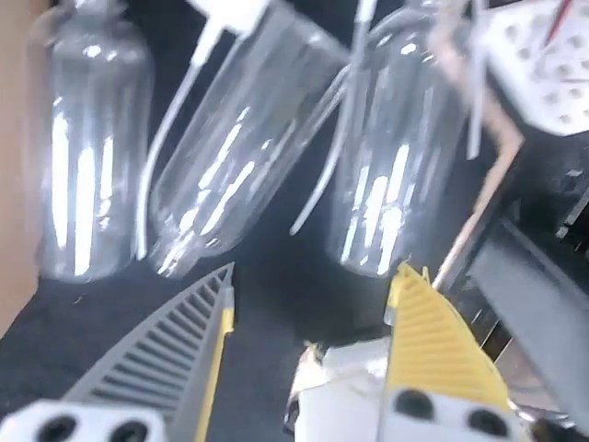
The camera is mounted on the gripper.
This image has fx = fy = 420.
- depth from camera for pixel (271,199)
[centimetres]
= 20.1
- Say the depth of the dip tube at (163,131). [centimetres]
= 18.6
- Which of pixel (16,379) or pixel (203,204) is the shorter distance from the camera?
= pixel (203,204)
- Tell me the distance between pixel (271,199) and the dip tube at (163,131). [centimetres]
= 5.8
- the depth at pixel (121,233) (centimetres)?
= 20.3
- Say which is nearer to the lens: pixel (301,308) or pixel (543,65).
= pixel (543,65)
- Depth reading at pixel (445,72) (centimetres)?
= 17.3
